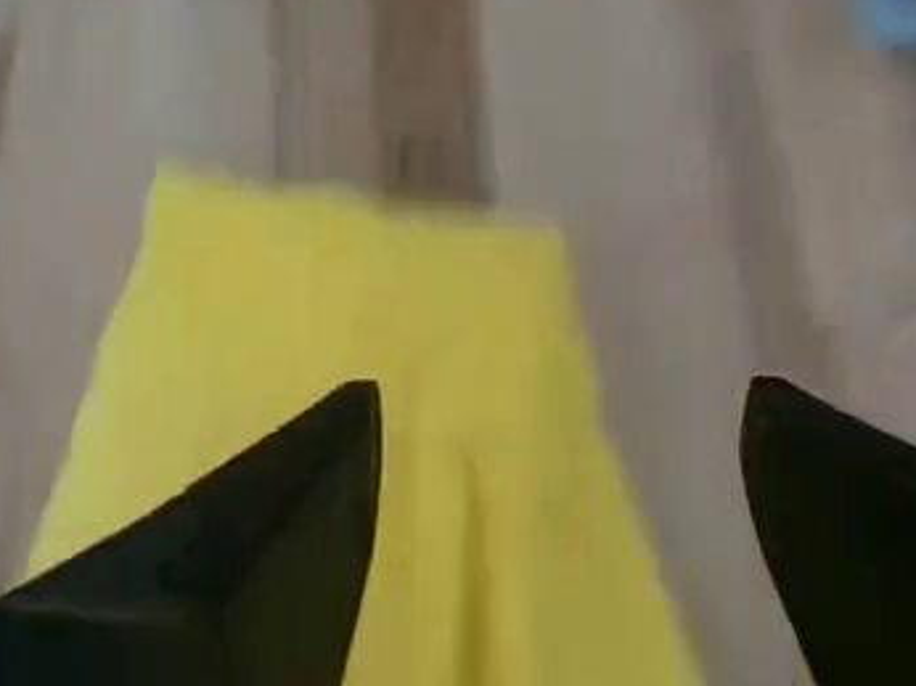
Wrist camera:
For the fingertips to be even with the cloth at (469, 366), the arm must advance 0.100 meters.
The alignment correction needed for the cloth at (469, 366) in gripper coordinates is 0.016 meters left and 0.042 meters down.
